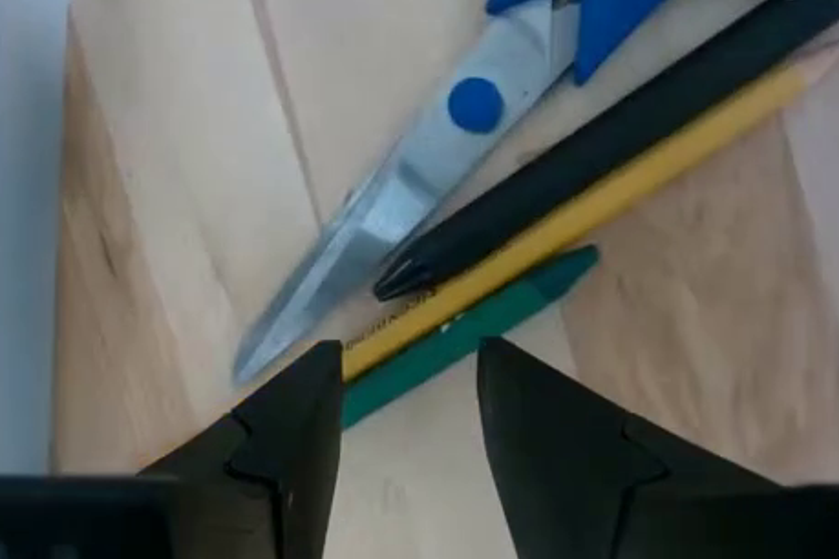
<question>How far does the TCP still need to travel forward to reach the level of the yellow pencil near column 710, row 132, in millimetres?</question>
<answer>About 9 millimetres.</answer>
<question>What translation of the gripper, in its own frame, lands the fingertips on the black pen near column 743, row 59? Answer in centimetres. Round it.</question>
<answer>In the end effector's frame, the offset from the fingertips to the black pen near column 743, row 59 is 6 centimetres to the right, 5 centimetres up and 1 centimetre forward.</answer>
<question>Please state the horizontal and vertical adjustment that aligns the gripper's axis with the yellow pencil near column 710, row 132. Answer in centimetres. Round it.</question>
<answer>Move 5 centimetres to the right and 4 centimetres up.</answer>
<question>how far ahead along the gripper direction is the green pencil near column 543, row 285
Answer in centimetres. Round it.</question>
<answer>About 1 centimetre.</answer>
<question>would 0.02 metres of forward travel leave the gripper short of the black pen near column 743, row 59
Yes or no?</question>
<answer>No.</answer>
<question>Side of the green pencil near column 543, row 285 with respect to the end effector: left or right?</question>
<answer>Right.</answer>
